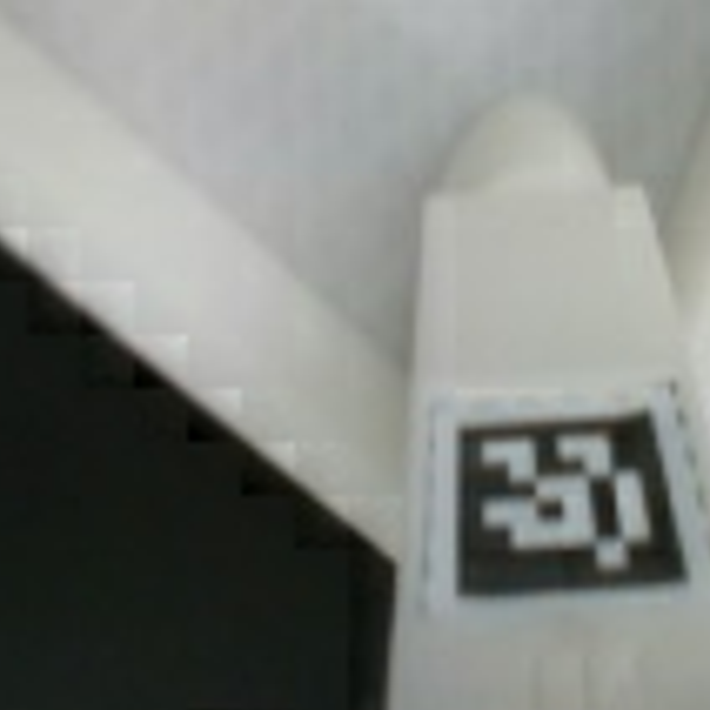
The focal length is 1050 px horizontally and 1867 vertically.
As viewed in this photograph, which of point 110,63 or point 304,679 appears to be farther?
point 304,679

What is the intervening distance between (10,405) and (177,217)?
37 millimetres

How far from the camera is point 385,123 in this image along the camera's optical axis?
0.574 feet

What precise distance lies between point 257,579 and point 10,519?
4.2 centimetres

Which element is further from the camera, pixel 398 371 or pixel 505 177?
pixel 398 371

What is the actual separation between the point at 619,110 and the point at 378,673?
0.07m

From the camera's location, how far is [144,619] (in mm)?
199

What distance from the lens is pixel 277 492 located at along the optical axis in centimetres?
19.2

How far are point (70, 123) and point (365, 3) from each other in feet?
0.16

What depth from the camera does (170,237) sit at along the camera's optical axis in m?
0.18

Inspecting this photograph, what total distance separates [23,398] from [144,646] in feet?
0.11

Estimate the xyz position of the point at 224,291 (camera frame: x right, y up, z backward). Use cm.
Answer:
(-2.1, 0.6, -17.8)

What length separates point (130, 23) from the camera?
6.92 inches

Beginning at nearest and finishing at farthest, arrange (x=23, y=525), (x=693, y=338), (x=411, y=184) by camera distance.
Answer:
(x=693, y=338) → (x=411, y=184) → (x=23, y=525)

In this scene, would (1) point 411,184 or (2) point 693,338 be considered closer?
(2) point 693,338

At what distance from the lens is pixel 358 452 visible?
0.570ft

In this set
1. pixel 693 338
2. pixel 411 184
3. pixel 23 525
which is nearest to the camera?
pixel 693 338

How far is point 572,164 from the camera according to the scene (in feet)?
0.54

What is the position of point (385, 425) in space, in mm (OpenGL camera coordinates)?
(5, -7, -177)

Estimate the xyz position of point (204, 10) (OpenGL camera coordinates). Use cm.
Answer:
(-2.4, 3.1, -17.4)

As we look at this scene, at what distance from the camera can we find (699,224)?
0.16 m

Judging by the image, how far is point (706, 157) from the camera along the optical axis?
0.16m
